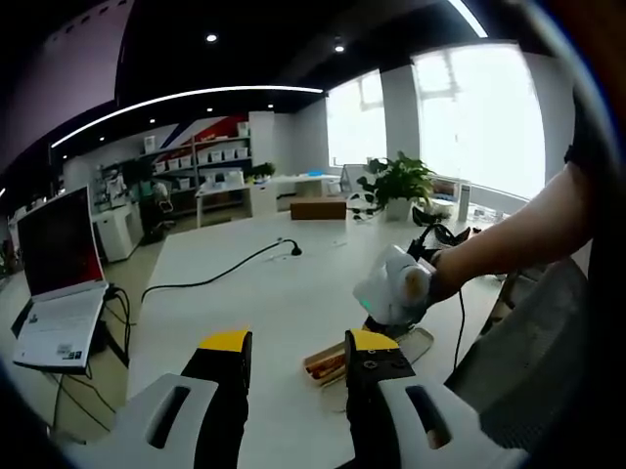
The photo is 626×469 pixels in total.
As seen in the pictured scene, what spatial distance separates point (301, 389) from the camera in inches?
10.28

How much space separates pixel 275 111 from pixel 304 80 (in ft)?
7.730

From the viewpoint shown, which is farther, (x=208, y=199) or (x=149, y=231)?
(x=208, y=199)

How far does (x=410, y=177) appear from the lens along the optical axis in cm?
92.1

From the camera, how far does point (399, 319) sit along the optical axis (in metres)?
0.172

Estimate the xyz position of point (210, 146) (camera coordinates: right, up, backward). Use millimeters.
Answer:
(-2831, 2701, -5375)

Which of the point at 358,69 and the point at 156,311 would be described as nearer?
the point at 156,311

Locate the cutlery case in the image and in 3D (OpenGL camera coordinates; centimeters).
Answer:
(416, 344), at (21.2, -20.7, -31.4)

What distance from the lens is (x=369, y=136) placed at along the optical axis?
3.472m

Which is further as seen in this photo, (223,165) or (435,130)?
(223,165)

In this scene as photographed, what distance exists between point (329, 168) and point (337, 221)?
4.343m

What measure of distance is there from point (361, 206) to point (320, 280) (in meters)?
0.623

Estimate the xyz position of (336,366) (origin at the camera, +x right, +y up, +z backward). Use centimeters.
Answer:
(5.3, -21.8, -29.1)

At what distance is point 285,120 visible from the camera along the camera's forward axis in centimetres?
617.7

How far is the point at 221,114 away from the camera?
5256 millimetres

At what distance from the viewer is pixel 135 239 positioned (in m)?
3.226

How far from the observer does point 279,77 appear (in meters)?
3.631

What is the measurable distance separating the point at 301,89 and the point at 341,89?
104.0cm
